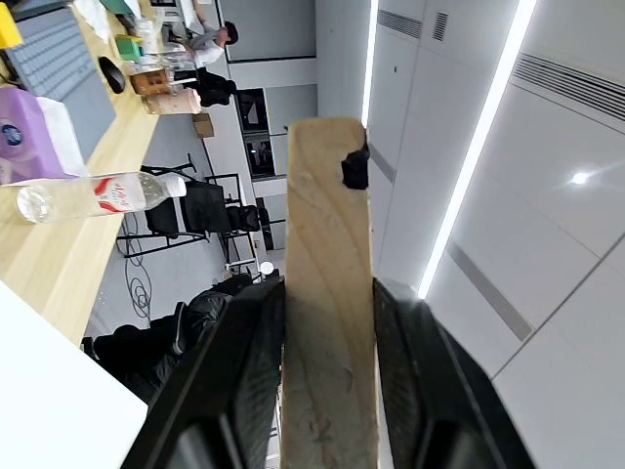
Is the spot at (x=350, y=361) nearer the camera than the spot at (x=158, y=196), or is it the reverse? the spot at (x=350, y=361)
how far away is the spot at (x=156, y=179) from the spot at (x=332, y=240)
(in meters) 0.494m
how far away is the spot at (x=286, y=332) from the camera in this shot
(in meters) 0.089m
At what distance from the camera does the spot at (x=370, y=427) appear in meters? 0.086m
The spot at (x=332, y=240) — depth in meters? 0.092m
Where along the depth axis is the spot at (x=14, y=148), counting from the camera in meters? 0.398m
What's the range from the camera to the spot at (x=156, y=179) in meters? 0.484m
